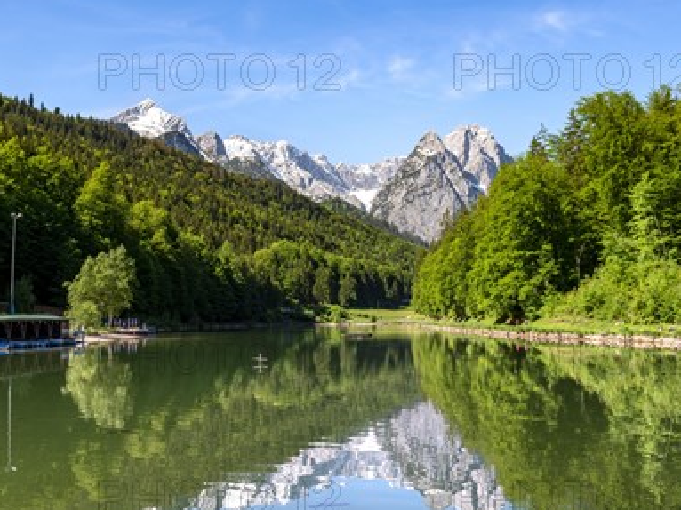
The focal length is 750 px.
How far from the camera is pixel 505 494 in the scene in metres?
13.3

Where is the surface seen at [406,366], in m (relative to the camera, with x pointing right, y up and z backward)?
(3.60, -6.23, -42.38)

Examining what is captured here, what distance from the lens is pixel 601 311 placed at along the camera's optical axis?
6465 centimetres

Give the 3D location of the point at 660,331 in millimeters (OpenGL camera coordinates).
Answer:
(22617, -5461, -55932)

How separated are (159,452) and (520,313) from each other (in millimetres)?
69261

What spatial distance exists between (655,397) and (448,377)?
34.5 feet

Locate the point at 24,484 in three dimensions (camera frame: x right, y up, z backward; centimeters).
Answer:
(-559, -406, -1286)

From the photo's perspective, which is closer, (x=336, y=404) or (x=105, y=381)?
(x=336, y=404)

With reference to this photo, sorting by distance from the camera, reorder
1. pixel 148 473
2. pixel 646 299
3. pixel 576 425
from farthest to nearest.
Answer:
1. pixel 646 299
2. pixel 576 425
3. pixel 148 473

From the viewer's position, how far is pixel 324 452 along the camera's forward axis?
56.2 feet

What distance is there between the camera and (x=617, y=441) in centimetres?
1803

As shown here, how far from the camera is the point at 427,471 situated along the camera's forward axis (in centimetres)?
1530

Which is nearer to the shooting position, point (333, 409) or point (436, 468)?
point (436, 468)

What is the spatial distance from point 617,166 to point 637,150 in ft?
8.87

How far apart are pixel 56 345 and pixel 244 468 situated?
46.4 meters

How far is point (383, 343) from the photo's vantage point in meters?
71.3

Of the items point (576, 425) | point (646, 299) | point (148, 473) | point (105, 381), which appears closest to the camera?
point (148, 473)

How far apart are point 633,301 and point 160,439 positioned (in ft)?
169

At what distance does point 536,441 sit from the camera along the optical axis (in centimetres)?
1808

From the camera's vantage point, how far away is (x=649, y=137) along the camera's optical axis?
73.4 meters

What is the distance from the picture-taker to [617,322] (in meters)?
62.1

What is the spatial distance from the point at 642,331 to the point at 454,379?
2869cm

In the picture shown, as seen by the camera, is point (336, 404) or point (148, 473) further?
point (336, 404)
